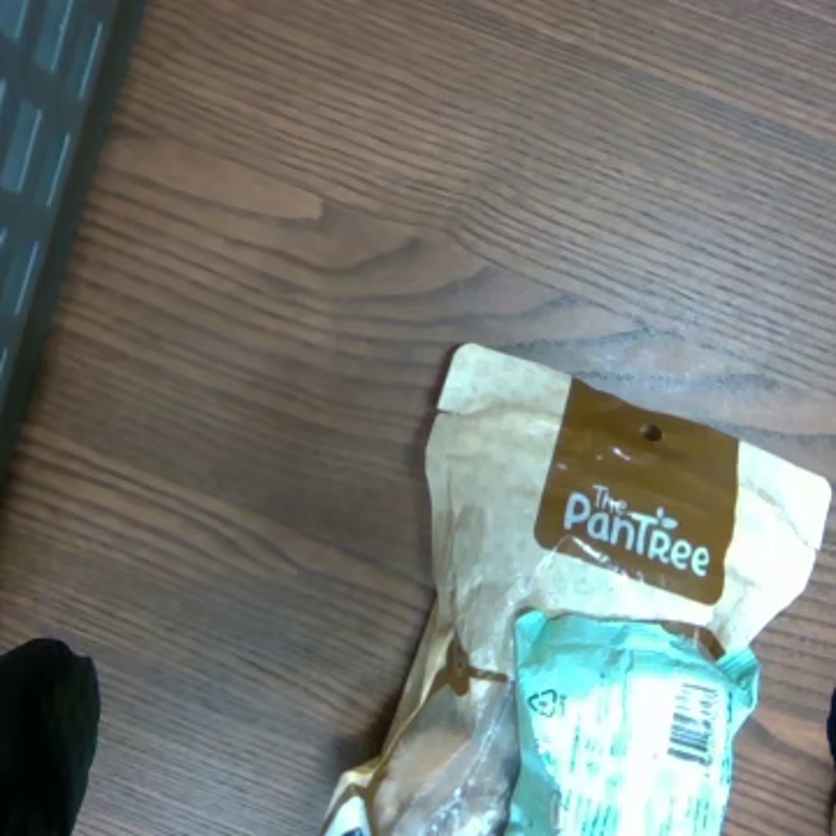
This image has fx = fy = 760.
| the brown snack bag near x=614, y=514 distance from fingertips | 6.8 in |
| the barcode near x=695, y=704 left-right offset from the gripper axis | right: 3.1 in |
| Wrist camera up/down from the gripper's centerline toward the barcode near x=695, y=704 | down |
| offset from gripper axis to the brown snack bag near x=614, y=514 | right: 2.2 in, down: 2.8 in |
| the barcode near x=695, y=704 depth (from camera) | 9.3 in |
